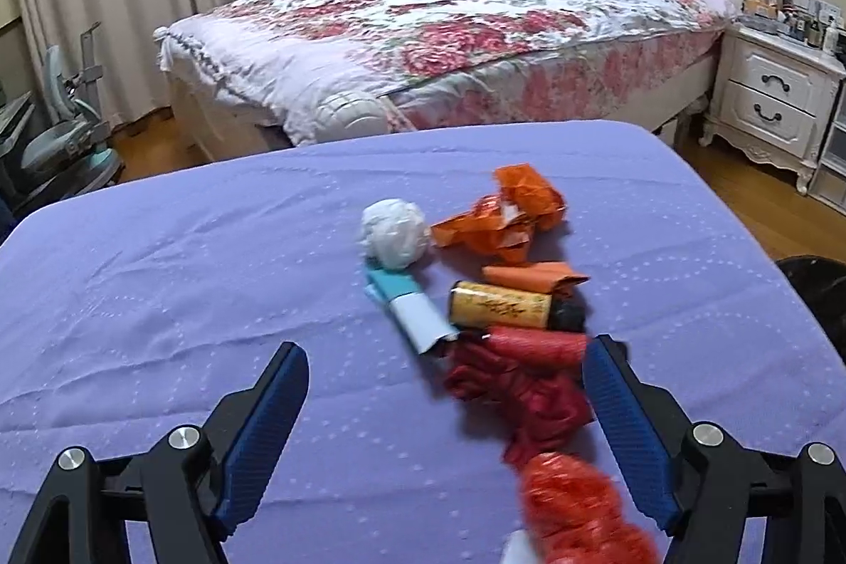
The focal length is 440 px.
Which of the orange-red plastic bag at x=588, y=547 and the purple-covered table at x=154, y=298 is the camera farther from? The purple-covered table
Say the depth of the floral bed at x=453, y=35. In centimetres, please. 66.0 centimetres
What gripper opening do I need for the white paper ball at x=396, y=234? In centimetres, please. 4.3 centimetres
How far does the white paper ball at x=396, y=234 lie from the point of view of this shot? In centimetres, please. 24.8 centimetres
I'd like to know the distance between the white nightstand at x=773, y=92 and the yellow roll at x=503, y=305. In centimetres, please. 171.0 centimetres
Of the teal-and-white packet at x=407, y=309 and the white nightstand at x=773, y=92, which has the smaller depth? The teal-and-white packet
